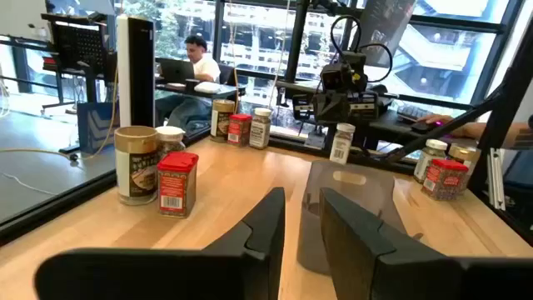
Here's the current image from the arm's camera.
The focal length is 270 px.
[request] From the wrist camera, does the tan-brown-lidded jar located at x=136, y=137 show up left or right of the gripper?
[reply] Left.
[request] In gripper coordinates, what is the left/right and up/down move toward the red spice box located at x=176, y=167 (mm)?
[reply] Left by 141 millimeters; down by 93 millimeters.
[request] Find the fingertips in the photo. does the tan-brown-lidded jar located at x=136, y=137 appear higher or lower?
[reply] Higher.
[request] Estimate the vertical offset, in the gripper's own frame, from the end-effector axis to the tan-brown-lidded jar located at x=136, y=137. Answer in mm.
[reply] Down by 54 millimeters.
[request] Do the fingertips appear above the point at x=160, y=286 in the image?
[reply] Yes.
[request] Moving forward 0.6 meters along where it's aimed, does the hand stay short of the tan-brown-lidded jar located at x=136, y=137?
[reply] No.
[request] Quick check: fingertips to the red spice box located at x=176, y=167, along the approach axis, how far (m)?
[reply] Approx. 0.253 meters.
